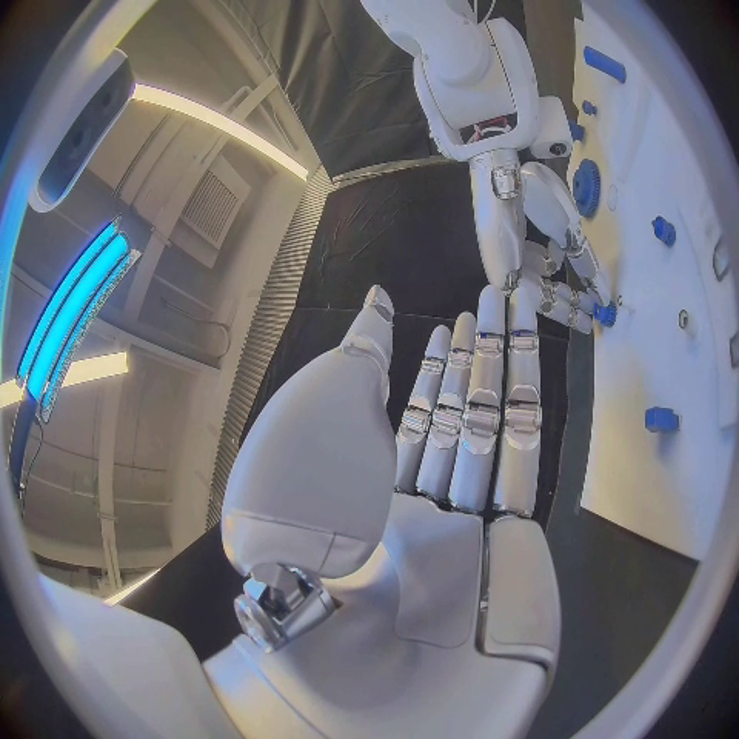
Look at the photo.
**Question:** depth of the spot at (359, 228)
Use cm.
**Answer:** 107.3 cm

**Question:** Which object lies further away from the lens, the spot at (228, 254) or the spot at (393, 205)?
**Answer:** the spot at (228, 254)

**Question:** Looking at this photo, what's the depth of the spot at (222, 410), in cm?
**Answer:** 148.7 cm

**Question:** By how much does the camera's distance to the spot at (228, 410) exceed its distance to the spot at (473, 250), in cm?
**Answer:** 70.5 cm

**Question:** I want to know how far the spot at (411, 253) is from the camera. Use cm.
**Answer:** 86.9 cm

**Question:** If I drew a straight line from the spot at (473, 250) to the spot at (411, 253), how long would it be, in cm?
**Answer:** 27.1 cm

